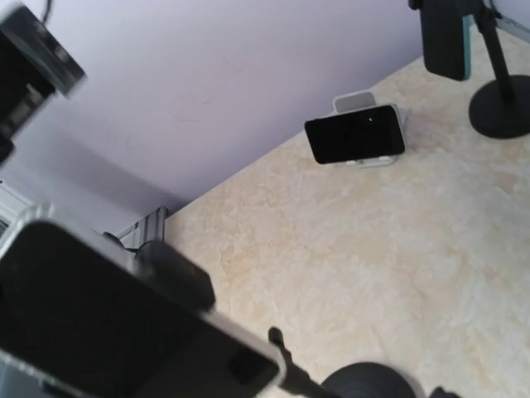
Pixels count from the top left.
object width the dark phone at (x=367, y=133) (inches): 3
